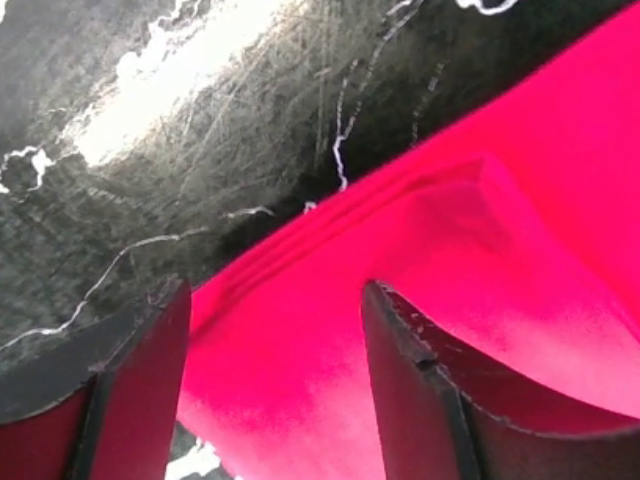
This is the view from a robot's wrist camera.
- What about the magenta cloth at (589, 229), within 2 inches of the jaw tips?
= No.
